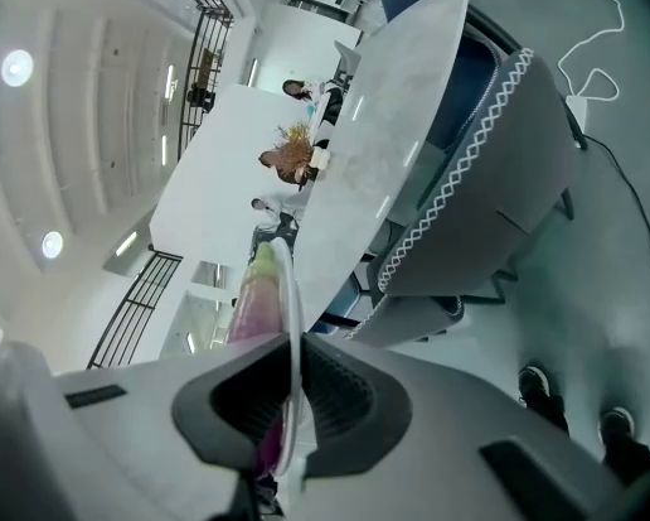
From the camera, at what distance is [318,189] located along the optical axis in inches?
39.44

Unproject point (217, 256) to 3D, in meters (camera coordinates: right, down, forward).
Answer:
(-2.736, -0.065, 4.401)

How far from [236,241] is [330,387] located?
462.1cm

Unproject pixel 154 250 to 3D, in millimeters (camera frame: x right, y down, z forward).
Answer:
(-4718, -198, 4096)

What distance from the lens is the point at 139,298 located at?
333.3 centimetres

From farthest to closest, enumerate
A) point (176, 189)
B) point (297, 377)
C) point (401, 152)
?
point (176, 189) → point (401, 152) → point (297, 377)

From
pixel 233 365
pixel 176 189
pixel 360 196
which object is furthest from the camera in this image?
pixel 176 189

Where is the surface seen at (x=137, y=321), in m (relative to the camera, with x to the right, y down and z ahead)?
(-4.098, 1.465, 3.026)

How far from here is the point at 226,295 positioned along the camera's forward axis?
4341 millimetres

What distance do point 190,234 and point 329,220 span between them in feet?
14.855

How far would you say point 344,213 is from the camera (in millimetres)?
623

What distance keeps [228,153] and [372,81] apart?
3.338 m

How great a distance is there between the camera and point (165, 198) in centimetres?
321.6

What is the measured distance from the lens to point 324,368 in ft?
0.279

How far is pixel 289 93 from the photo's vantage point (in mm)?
2154

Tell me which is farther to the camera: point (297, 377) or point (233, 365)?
point (297, 377)

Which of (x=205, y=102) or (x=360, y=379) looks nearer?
(x=360, y=379)

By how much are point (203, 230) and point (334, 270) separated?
14.359 feet

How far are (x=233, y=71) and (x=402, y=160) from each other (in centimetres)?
519.4

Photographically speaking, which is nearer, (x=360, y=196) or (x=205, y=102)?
(x=360, y=196)

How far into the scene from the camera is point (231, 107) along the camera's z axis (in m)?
2.477

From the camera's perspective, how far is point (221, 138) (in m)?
2.729

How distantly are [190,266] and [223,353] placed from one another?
216.35 inches
